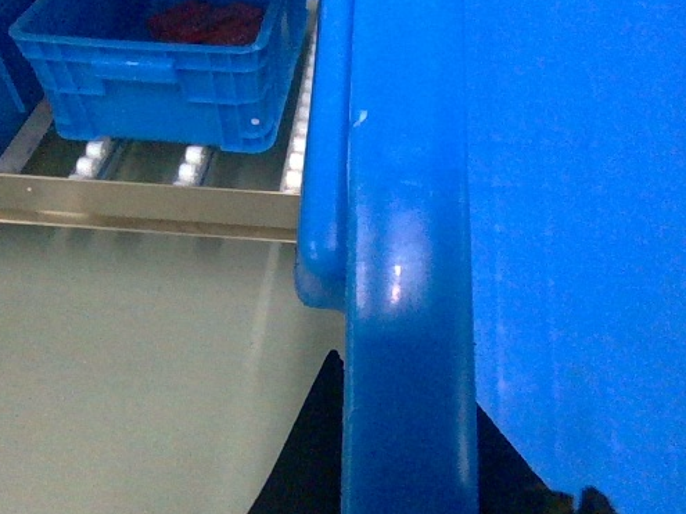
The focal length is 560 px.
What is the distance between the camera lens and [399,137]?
0.235ft

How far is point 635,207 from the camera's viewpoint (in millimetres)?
245

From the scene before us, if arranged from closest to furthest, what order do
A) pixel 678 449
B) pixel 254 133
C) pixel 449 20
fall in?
pixel 449 20
pixel 678 449
pixel 254 133

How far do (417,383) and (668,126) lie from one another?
0.245 metres

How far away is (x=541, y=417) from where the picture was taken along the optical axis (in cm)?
21.8

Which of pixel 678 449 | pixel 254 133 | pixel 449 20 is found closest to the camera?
pixel 449 20

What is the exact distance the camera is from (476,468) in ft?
0.213

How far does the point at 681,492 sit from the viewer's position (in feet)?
0.696

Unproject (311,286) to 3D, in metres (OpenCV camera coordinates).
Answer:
(-0.005, 0.005, 0.088)

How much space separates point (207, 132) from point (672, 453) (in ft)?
2.177

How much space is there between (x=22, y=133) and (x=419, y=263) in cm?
90.4

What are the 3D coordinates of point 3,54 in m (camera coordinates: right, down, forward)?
(-0.463, -0.277, 0.741)

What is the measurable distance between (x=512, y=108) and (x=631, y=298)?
96mm

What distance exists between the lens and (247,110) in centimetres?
70.3

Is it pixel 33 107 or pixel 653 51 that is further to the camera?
pixel 33 107

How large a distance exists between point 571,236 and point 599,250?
13 millimetres

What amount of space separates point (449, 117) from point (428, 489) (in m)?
0.045

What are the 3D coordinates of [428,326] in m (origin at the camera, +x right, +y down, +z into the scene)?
(0.010, 0.008, 0.069)

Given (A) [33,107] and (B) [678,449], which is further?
(A) [33,107]

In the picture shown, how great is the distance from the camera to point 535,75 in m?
0.258

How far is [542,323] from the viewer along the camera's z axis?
0.230m

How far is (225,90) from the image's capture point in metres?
0.679
